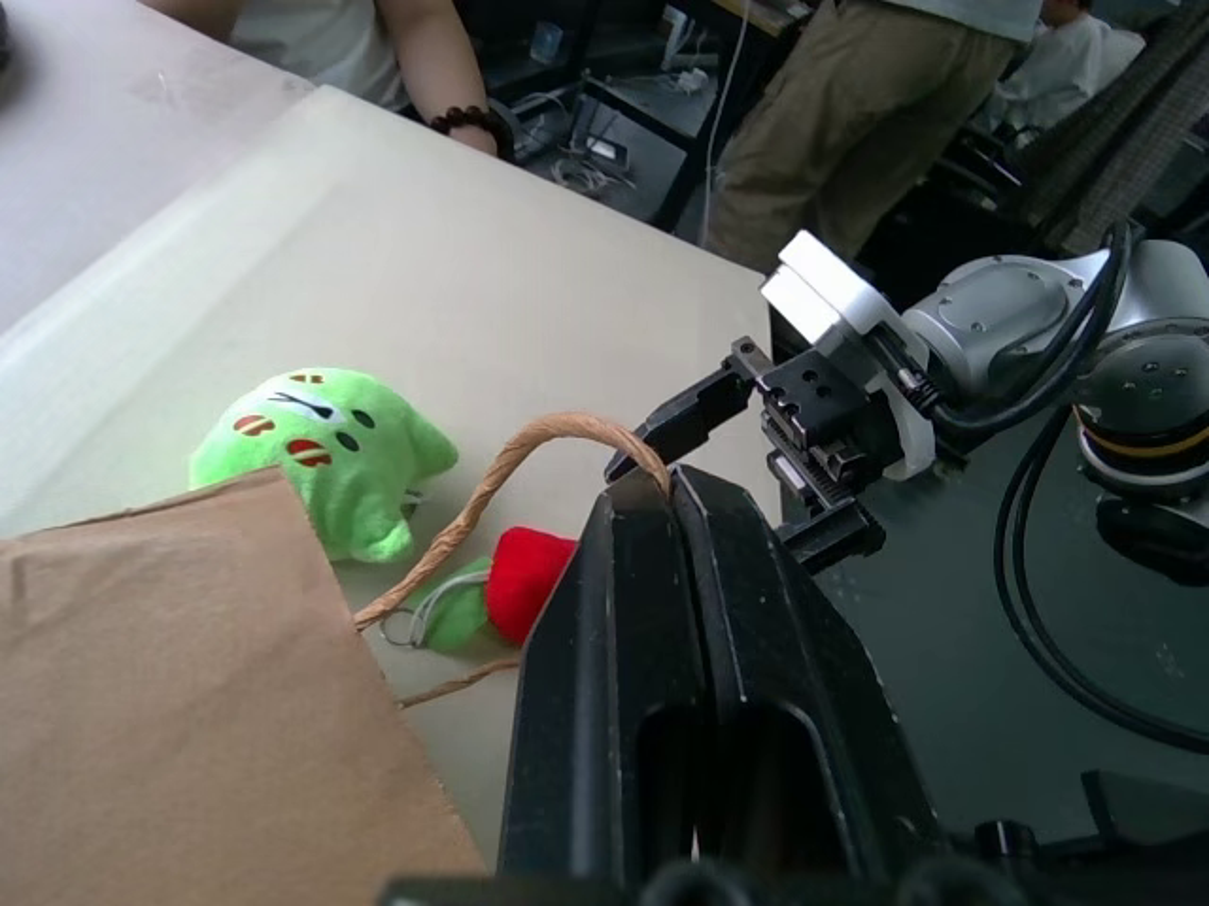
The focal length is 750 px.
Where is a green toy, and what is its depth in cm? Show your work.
Pixel: (354, 448)
Endpoints: (232, 406), (406, 496)
Size in the image = sqrt((406 - 232)^2 + (496 - 406)^2) = 196 px
Real size: about 6.6 cm
Depth = focal length * real size / size in the image = 750 * 6.6 / 196 = 25.3 cm
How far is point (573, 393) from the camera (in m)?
0.399
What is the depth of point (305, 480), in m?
0.242
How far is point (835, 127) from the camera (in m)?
0.986
